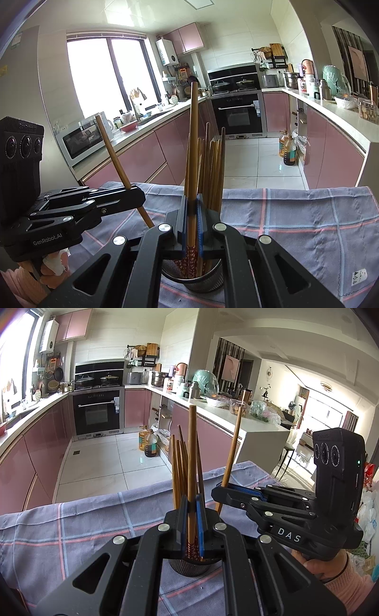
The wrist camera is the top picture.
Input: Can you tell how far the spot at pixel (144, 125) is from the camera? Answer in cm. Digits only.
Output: 116
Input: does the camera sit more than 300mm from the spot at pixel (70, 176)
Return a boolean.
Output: True
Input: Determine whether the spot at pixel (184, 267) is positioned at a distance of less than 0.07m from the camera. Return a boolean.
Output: False
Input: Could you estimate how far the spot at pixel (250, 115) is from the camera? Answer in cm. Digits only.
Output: 201
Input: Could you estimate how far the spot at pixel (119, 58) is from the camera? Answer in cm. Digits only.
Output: 145
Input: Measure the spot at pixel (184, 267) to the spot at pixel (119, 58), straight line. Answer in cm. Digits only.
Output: 227
